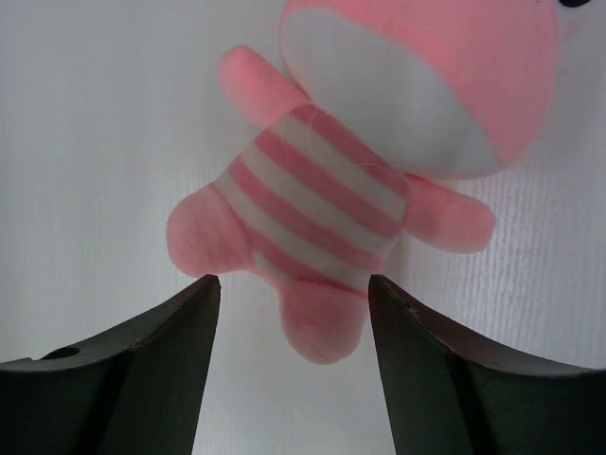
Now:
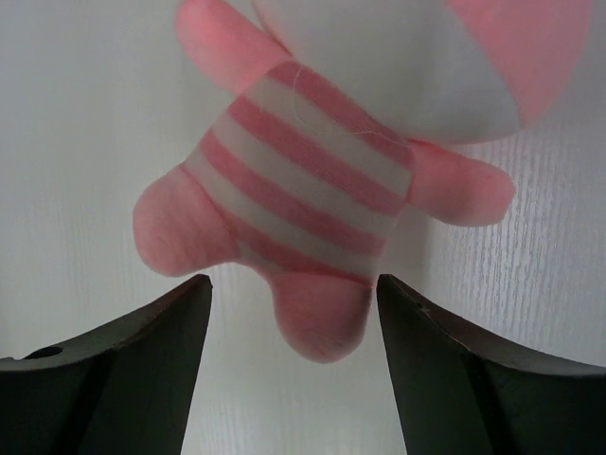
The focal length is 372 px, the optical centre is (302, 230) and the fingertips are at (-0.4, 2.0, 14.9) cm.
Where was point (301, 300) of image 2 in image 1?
[305, 306]
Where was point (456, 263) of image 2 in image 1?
[449, 287]
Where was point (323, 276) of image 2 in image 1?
[325, 286]
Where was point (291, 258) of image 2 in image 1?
[298, 268]
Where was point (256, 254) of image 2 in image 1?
[268, 263]
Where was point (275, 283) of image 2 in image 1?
[282, 290]
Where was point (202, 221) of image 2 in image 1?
[225, 231]
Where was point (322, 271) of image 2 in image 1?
[325, 282]
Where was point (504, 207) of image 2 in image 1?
[487, 236]
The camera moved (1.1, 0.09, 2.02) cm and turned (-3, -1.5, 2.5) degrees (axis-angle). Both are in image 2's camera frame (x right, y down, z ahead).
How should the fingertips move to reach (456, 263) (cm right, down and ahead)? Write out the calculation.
Match in image 1: (449, 287)
Lens distortion: small
Without the rotation = (449, 287) rotated by (3, 1.5, -2.5) degrees = (461, 261)
Shift in x = 461 - 456 = 5 px, too small to triangulate
Depth by eye ≈ 17.7 cm
Right of the camera = (x - centre x) · depth / focal length = (456 - 302) · 17.7 / 372 = 7.3 cm
Down from the camera = (y - centre y) · depth / focal length = (263 - 230) · 17.7 / 372 = 1.6 cm
From the fingertips = (right, down, depth) - fingertips = (7.3, 1.6, 17.7) - (-0.4, 2.0, 14.9) = (7.7, -0.4, 2.8) cm
If I closed now, would that point be between the fingertips? no
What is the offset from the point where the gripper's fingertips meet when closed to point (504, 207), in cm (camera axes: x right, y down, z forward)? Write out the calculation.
Match in image 1: (487, 236)
Lens distortion: small
Without the rotation = (487, 236) rotated by (3, 1.5, -2.5) degrees = (499, 208)
Shift in x = 499 - 504 = -5 px, too small to triangulate
Depth by eye ≈ 13.3 cm
Right of the camera = (x - centre x) · depth / focal length = (504 - 302) · 13.3 / 372 = 7.2 cm
Down from the camera = (y - centre y) · depth / focal length = (207 - 230) · 13.3 / 372 = -0.8 cm
From the fingertips = (right, down, depth) - fingertips = (7.2, -0.8, 13.3) - (-0.4, 2.0, 14.9) = (7.6, -2.8, -1.6) cm
If I closed now, would that point be between the fingertips? no
